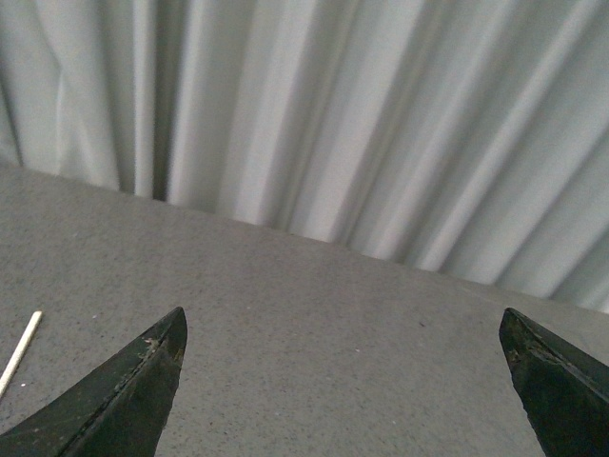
The chopsticks at column 21, row 353 — how much sideways and how much up or down to line up, in cm? 27.9 centimetres left, then 20.9 centimetres down
What is the forward (approach-axis) distance from the jaw tips to the chopsticks at column 21, row 353, in cm? approximately 17.5 centimetres
